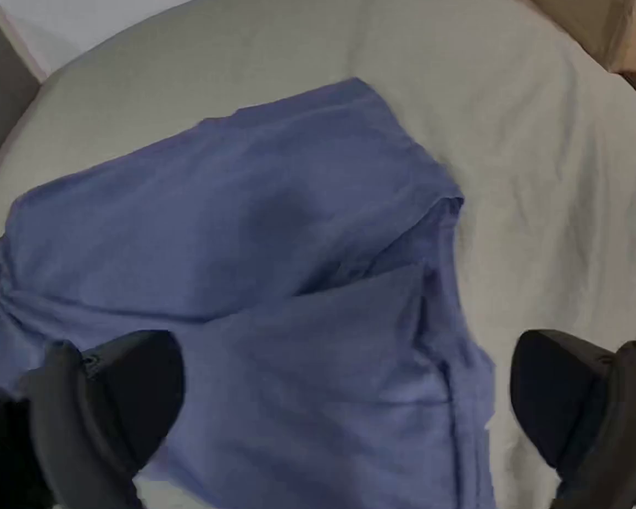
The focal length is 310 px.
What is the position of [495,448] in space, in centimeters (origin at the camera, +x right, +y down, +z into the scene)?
(10.9, 13.4, 16.0)

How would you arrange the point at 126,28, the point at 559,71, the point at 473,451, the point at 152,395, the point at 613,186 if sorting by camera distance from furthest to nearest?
the point at 126,28, the point at 559,71, the point at 613,186, the point at 473,451, the point at 152,395

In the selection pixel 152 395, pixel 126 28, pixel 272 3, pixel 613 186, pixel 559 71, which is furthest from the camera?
pixel 126 28

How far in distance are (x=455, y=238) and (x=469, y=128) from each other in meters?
0.12

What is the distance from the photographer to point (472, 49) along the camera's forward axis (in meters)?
0.30

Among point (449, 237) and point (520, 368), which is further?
point (449, 237)

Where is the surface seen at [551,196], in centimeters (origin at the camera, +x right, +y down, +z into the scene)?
(19.8, -4.1, 21.2)

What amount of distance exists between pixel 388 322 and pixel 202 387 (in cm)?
14.2

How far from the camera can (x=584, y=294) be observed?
179mm

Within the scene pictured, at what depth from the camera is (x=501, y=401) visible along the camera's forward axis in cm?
17.1

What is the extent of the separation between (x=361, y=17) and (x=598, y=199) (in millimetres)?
411

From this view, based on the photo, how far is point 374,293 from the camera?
0.21 m

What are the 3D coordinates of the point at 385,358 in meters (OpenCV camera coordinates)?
(0.042, 0.070, 0.197)

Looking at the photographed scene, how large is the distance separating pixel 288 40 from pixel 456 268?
0.40m

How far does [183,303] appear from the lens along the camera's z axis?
0.818 ft

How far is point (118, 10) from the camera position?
2.002ft

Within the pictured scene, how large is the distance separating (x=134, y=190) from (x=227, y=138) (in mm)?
129

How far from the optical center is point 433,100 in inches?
10.99

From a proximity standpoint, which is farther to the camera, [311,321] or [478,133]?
[478,133]

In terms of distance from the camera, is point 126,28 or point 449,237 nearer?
point 449,237

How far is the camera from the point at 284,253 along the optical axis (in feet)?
0.79

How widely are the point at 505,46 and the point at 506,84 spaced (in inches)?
3.75

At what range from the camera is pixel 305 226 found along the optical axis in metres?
0.25
